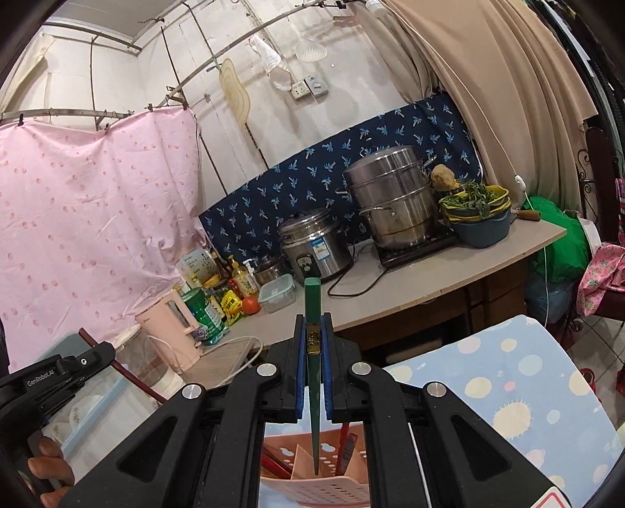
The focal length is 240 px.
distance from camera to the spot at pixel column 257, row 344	0.703 m
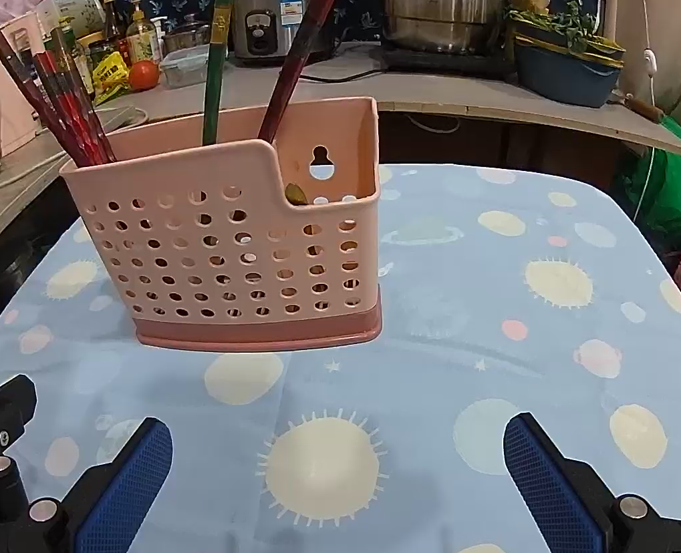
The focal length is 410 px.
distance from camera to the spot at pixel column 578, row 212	0.400 m
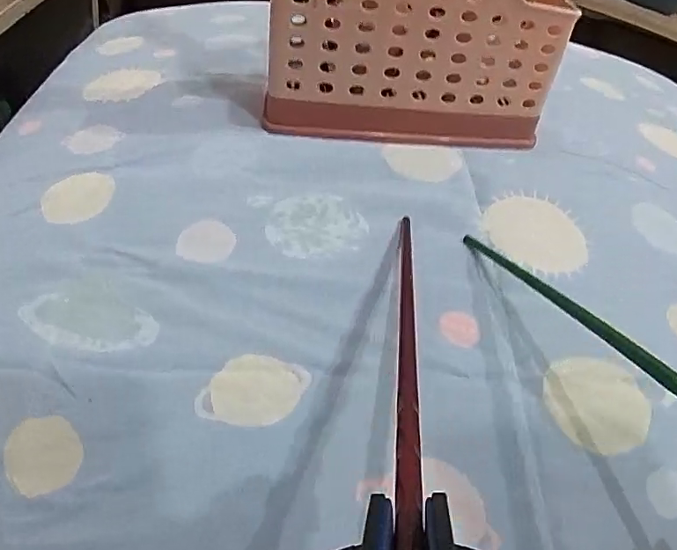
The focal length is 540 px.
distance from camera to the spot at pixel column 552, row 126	0.383 m
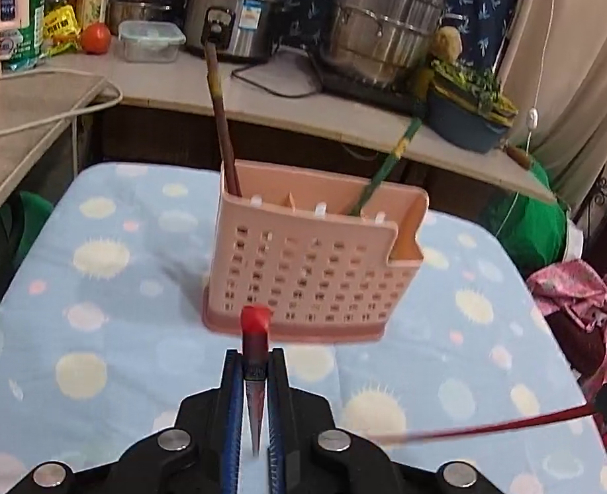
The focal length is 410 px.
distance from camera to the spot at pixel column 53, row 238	0.395 m
